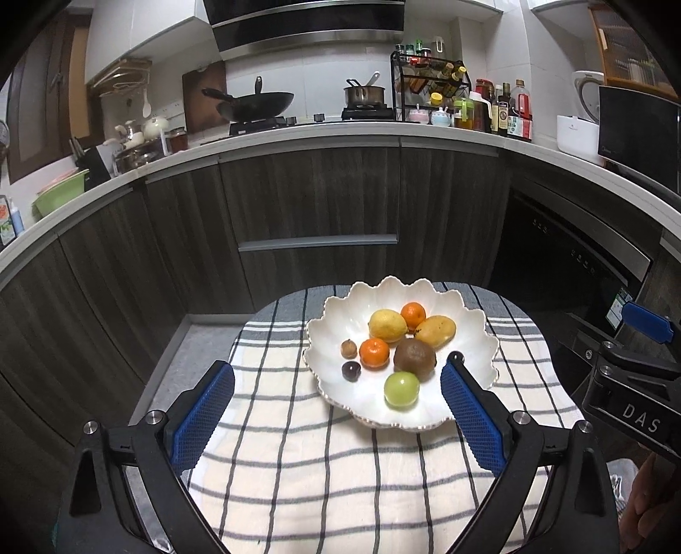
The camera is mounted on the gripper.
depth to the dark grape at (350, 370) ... 36.5 centimeters
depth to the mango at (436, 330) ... 39.6 centimeters
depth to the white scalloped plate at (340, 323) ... 43.6 centimeters
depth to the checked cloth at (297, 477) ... 26.0 centimeters
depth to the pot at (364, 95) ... 80.2 centimeters
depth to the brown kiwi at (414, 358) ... 34.7 centimeters
